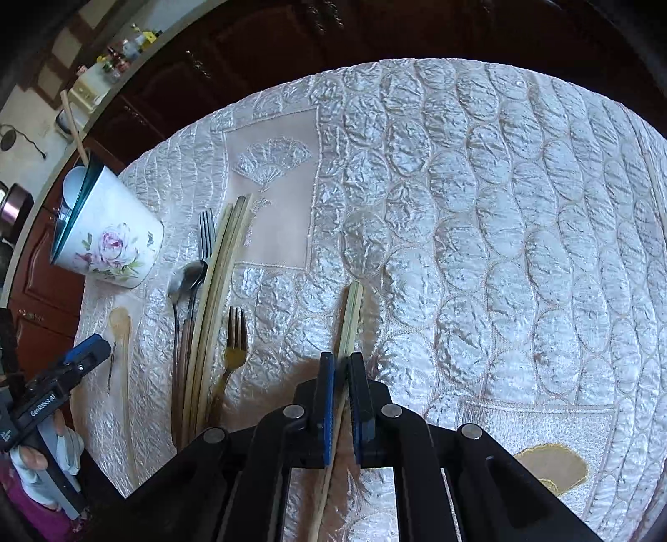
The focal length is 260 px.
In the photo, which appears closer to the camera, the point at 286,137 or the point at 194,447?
the point at 194,447

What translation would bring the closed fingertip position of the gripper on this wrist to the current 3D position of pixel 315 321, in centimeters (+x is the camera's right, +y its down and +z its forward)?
(-1.2, -2.3, 1.3)

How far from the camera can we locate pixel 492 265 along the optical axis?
119 mm

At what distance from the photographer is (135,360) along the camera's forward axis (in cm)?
18.8

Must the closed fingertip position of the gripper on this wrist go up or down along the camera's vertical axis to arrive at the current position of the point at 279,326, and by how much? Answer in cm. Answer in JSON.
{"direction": "up", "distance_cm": 1.9}

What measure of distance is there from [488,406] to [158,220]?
34.1 centimetres

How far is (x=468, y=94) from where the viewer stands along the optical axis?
4.59 inches

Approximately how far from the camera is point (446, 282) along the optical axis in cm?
12.5

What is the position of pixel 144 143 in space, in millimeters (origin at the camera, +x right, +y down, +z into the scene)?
(-859, -691, 763)

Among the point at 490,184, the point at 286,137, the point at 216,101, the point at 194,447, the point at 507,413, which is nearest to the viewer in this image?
the point at 194,447

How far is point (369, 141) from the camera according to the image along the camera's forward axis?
0.152 m

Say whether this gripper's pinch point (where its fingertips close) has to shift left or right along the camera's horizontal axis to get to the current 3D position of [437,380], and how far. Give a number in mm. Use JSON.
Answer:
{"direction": "right", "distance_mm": 47}

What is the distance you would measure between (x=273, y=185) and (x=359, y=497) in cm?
21.3

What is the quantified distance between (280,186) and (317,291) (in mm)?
93

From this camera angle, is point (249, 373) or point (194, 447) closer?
point (194, 447)

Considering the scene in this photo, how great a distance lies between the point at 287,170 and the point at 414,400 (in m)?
0.179

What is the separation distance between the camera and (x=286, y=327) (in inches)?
5.77

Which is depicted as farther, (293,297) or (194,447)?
(293,297)

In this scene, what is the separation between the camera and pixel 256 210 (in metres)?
0.184

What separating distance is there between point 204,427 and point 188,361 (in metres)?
0.049

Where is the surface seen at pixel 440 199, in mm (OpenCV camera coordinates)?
(62, -57, 137)

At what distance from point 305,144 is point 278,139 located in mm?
27

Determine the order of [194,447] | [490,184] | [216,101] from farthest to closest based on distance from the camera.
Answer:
[216,101]
[490,184]
[194,447]

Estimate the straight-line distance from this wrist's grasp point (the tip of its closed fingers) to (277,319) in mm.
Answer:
48

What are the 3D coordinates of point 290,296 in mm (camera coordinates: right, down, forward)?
(-27, 0, 153)

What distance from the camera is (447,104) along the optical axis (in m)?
0.125

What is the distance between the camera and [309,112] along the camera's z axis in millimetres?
161
